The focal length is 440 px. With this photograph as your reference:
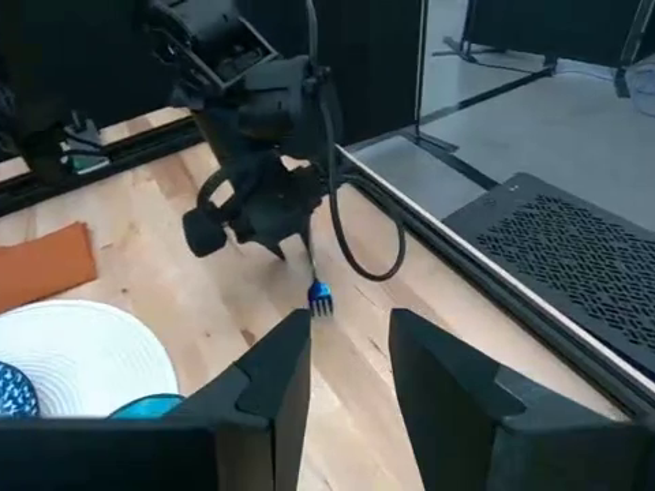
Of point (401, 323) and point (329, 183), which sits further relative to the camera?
point (329, 183)

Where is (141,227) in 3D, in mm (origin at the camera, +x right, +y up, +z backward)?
(-253, 25, -587)

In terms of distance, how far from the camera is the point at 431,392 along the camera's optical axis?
7.9 cm

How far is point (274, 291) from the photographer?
1.590 feet

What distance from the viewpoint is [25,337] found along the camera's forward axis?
455 millimetres

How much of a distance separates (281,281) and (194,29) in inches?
10.43

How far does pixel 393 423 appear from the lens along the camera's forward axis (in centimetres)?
36.6

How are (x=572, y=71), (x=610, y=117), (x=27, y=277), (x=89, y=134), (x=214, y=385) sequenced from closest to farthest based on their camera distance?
(x=214, y=385) → (x=27, y=277) → (x=89, y=134) → (x=610, y=117) → (x=572, y=71)

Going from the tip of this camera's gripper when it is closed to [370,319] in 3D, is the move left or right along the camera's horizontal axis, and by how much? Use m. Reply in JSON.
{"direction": "right", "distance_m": 0.037}

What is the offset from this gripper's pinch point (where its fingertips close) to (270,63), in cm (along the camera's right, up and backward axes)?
(-5.3, 17.0, -25.5)

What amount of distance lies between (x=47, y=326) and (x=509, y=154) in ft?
6.191

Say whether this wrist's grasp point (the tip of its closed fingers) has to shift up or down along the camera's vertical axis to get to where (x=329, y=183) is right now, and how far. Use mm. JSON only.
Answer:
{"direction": "up", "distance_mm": 75}

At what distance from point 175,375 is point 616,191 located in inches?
70.62

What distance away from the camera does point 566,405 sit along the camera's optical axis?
62mm

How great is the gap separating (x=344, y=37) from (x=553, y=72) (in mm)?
1450

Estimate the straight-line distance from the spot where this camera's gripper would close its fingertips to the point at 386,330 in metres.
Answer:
0.336

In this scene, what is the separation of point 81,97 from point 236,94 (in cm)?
118.3

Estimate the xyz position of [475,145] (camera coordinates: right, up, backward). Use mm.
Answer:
(660, 449, -2012)

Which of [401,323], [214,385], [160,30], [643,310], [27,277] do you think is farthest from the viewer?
[643,310]

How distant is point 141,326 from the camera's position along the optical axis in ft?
1.498

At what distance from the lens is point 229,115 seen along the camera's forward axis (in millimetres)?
374

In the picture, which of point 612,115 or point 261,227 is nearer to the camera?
point 261,227

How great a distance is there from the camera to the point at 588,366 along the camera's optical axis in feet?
1.240

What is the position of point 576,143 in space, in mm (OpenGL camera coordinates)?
(1074, 440, -1955)

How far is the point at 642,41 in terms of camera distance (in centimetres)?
230.2

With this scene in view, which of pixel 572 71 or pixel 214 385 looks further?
pixel 572 71

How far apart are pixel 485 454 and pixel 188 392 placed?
386 millimetres
